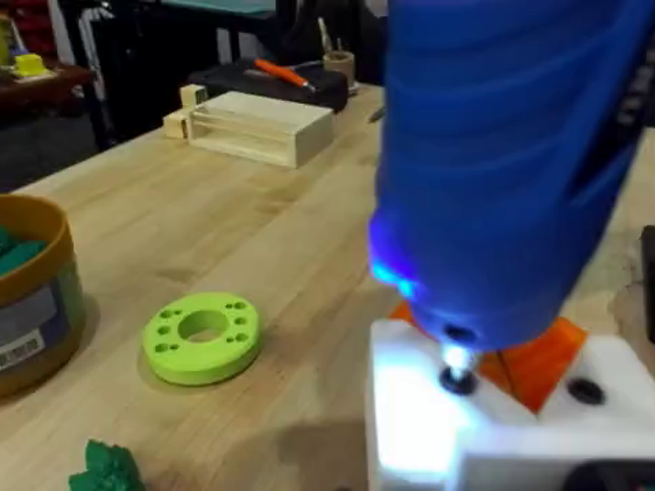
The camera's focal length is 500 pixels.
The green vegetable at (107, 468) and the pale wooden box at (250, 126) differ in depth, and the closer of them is the green vegetable.
